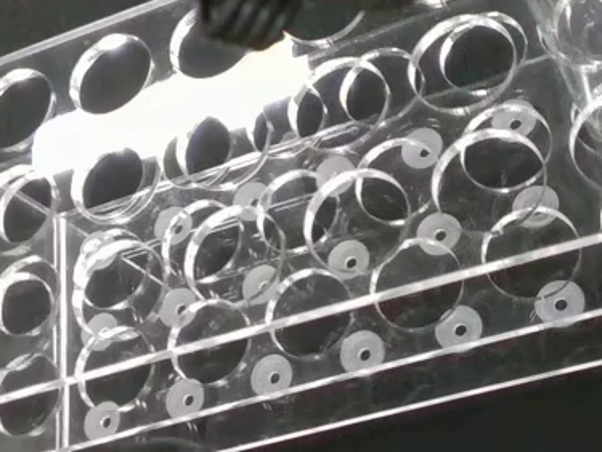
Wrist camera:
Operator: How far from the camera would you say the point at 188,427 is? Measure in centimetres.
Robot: Roughly 24.6 centimetres.
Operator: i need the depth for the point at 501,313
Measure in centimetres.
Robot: Close to 22.2 centimetres.
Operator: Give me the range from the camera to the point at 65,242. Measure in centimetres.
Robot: It's roughly 26.2 centimetres from the lens.
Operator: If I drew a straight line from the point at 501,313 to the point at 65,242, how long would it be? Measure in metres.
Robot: The distance is about 0.116 metres.
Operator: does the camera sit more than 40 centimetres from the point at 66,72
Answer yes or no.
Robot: No.
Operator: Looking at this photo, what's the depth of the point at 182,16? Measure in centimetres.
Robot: Estimated at 20.5 centimetres.
